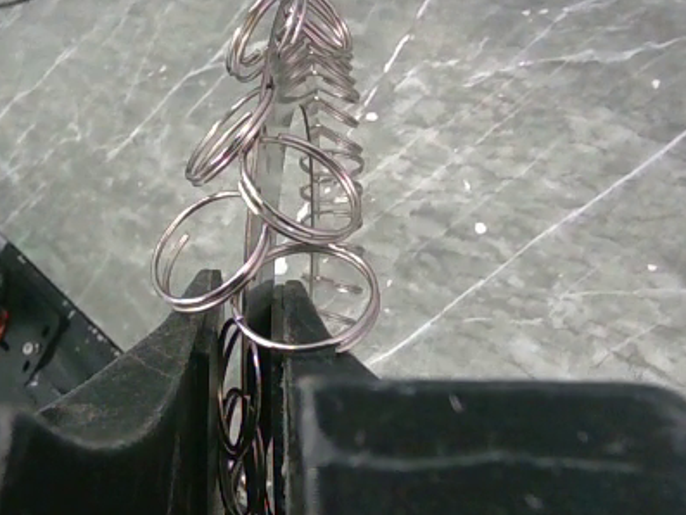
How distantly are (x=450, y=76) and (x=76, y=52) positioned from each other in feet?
1.213

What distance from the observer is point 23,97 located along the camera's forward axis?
2.099 feet

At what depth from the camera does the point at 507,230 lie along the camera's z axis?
42.9 cm

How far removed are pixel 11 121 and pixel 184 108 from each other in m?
0.218

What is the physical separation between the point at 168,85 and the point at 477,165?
0.911 ft

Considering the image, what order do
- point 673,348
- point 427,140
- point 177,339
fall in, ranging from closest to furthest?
point 177,339 → point 673,348 → point 427,140

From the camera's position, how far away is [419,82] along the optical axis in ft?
1.536

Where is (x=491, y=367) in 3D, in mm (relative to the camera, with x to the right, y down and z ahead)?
(88, 65, 422)

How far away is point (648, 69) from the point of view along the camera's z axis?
409 millimetres

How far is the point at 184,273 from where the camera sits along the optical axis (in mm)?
525

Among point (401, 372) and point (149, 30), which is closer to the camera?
point (401, 372)

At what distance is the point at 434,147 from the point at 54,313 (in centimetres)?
34.6

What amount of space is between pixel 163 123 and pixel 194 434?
0.510 m

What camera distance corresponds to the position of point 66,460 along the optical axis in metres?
0.043

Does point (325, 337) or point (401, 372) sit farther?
point (401, 372)

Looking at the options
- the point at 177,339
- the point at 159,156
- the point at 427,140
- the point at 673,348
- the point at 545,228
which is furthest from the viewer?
the point at 159,156

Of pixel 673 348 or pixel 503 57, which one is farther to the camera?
pixel 503 57

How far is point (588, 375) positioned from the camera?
39.9 centimetres

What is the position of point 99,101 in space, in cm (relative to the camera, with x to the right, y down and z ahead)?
(-22.2, -14.2, 59.4)

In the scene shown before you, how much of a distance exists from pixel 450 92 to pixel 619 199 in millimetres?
128

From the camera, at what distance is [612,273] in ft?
1.318

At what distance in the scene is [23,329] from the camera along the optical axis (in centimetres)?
57.5

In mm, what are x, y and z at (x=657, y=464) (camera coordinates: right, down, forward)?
(15, 10, 34)
